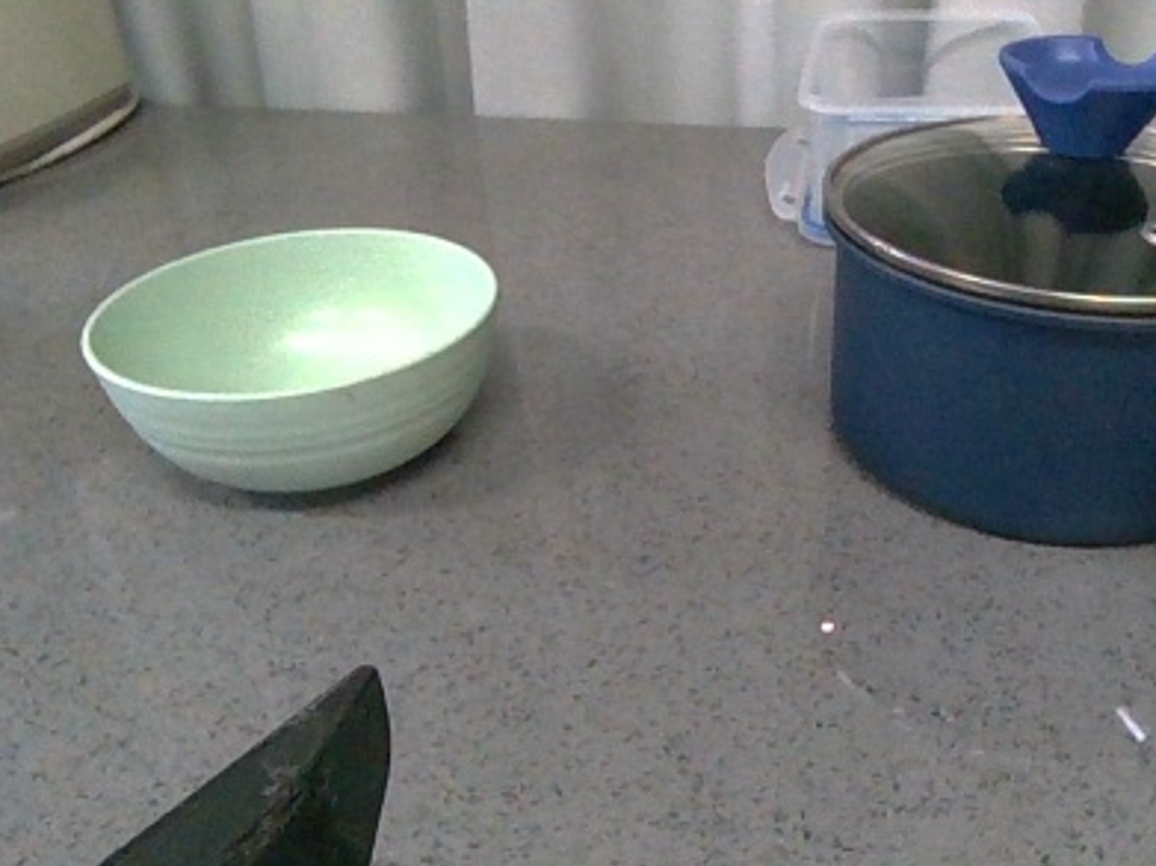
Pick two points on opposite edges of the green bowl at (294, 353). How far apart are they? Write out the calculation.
Real span: about 12.3 cm
Edge pixels: (95, 378), (496, 348)
Apparent span = sqrt((496 - 95)^2 + (378 - 348)^2) = 402 px
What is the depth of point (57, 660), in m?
0.333
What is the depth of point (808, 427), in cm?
44.8
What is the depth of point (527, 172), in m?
0.700
